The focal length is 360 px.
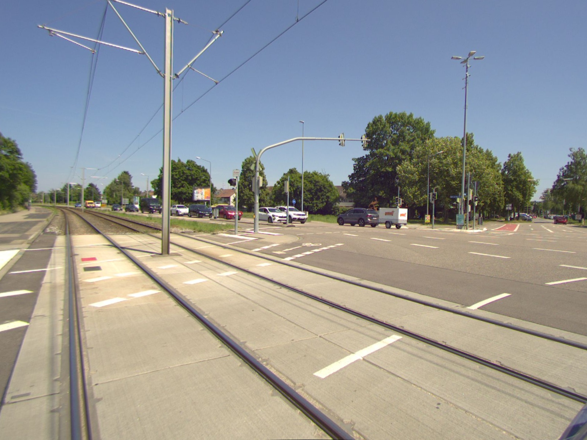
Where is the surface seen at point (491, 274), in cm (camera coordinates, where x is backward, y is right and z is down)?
(-818, 456, 121)

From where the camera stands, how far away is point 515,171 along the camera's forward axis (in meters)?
74.5

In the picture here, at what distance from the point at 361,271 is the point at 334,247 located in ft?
15.5

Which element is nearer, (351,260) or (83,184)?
(351,260)

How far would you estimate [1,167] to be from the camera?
1939 inches

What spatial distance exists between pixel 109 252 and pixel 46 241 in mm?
4798

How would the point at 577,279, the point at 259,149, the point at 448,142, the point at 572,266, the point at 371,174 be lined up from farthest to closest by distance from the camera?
1. the point at 371,174
2. the point at 448,142
3. the point at 259,149
4. the point at 572,266
5. the point at 577,279

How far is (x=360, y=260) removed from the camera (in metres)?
10.4

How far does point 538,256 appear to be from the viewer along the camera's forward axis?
10803 millimetres

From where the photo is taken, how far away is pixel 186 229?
2433cm

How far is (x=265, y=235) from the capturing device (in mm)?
18905

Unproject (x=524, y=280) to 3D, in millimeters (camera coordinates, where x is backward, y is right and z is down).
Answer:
(-7421, 4850, 1225)

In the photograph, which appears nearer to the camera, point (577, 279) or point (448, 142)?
point (577, 279)

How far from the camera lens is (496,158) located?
238ft

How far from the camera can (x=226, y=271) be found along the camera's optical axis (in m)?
8.64

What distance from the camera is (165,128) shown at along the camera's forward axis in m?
11.4

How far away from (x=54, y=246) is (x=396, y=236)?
14.6m

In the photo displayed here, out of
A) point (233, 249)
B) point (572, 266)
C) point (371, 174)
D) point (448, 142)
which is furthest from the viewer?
point (371, 174)

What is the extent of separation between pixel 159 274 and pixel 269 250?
490 cm

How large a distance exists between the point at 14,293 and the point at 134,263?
3774 mm

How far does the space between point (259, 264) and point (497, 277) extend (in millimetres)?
5878

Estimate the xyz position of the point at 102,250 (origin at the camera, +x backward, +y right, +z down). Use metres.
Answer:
(-12.21, -6.19, 0.97)

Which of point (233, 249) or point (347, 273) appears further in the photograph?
point (233, 249)
